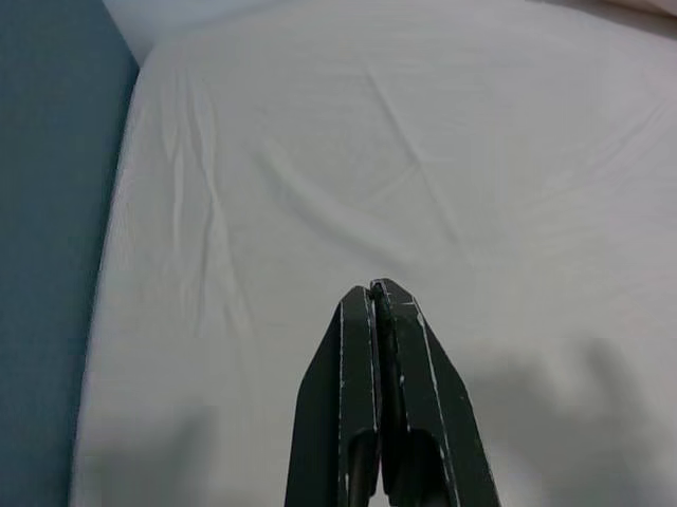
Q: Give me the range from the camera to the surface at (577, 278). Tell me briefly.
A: 15.6 inches, roughly.
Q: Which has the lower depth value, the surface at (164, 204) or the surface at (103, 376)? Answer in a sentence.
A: The surface at (103, 376) is closer to the camera.
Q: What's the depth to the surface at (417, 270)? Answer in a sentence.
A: It's about 16.6 inches away.
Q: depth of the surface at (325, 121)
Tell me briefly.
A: 22.2 inches, roughly.
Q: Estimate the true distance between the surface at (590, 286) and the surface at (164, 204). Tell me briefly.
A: Straight line: 18.4 inches.
